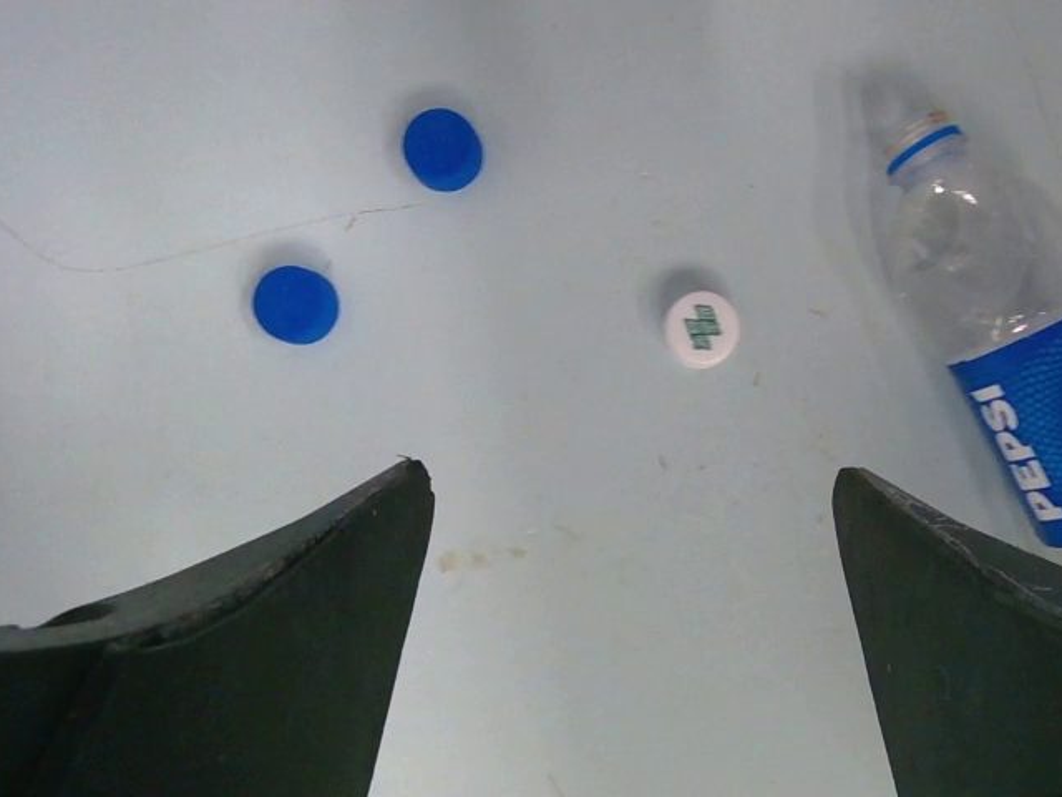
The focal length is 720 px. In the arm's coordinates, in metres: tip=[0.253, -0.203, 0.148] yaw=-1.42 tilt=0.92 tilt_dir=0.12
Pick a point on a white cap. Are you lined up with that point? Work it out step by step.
White cap: at (702, 327)
Going straight down, the gripper lands at: (616, 455)
Offset right in the image ≈ 0.034 m
Offset up in the image ≈ 0.051 m
Image right, in the arm's axes = (cos(yaw), sin(yaw)) = (cos(-1.42), sin(-1.42)) = (0.150, -0.989)
Image up, in the arm's axes = (-sin(yaw), cos(yaw)) = (0.989, 0.150)
Move = offset right × image right + offset up × image up = 0.034 × (0.150, -0.989) + 0.051 × (0.989, 0.150) = (0.056, -0.026) m
Target = tip + move = (0.253, -0.203) + (0.056, -0.026) = (0.309, -0.229) m
Distance to move = √(0.056² + (-0.026)²) = 0.062 m
Lined up (within 0.02 m)? 0.062 ≥ 0.02, so no
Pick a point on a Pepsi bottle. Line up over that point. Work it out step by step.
Pepsi bottle: at (1059, 415)
Going straight down, the gripper lands at: (616, 455)
Offset right in the image ≈ 0.152 m
Offset up in the image ≈ 0.015 m
Image right, in the arm's axes = (cos(yaw), sin(yaw)) = (cos(-1.42), sin(-1.42)) = (0.150, -0.989)
Image up, in the arm's axes = (-sin(yaw), cos(yaw)) = (0.989, 0.150)
Move = offset right × image right + offset up × image up = 0.152 × (0.150, -0.989) + 0.015 × (0.989, 0.150) = (0.038, -0.148) m
Target = tip + move = (0.253, -0.203) + (0.038, -0.148) = (0.291, -0.351) m
Distance to move = √(0.038² + (-0.148)²) = 0.153 m
Lined up already (within 0.02 m)? 0.153 ≥ 0.02, so no
